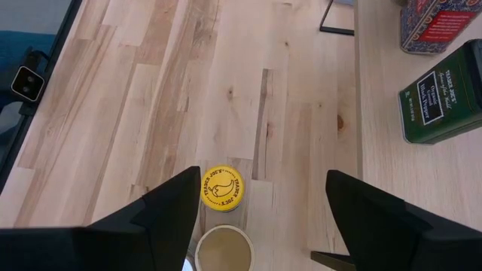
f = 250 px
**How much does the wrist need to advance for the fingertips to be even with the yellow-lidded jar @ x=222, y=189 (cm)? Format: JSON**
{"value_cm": 12.8}

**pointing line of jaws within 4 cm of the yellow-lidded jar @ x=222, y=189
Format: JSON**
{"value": false}

